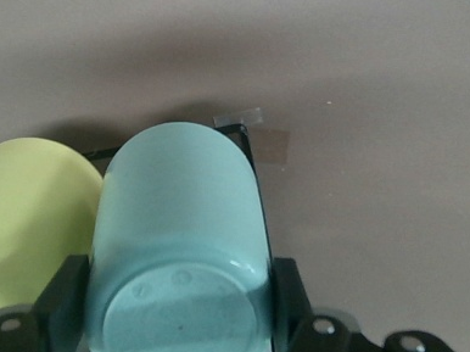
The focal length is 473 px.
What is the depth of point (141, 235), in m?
0.139
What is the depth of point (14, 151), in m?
0.213
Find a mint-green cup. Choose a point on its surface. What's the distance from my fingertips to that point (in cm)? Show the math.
Where the fingertips would meet: pixel (184, 280), depth ≈ 16.4 cm
Mint-green cup: pixel (177, 259), depth ≈ 13.2 cm
Ahead = object depth - fingertip depth = 13.2 - 16.4 = -3.2 cm
Right of the fingertips ≈ 0.0 cm
Down from the fingertips ≈ -1.8 cm
Distance = √(ahead² + right² + down²) = √((-3.2)² + 0.0² + (-1.8)²) = 3.7 cm
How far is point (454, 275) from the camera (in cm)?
32.2
